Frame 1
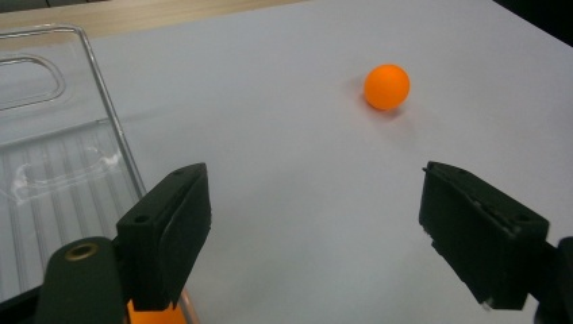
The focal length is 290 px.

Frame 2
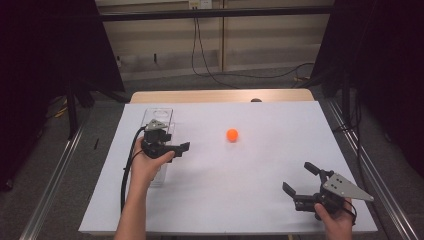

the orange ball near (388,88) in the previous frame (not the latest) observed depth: 25 centimeters
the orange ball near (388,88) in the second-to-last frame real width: 4 centimeters
